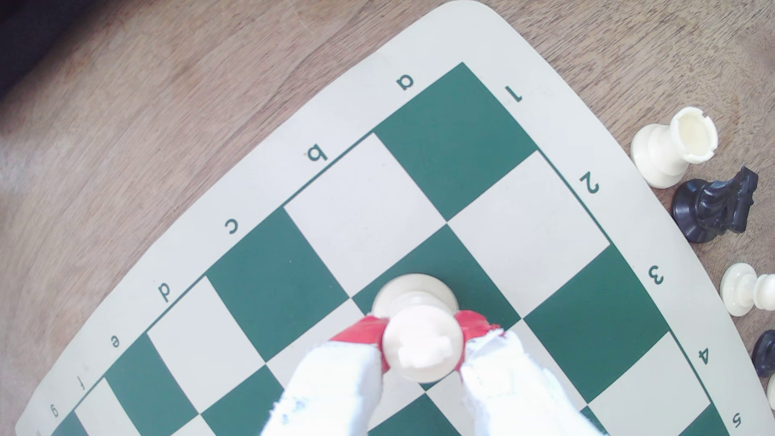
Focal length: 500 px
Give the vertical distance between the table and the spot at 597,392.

It's 0.0 centimetres up.

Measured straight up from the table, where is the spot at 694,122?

It's 3.2 centimetres up.

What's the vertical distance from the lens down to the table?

The camera is at 15.3 centimetres.

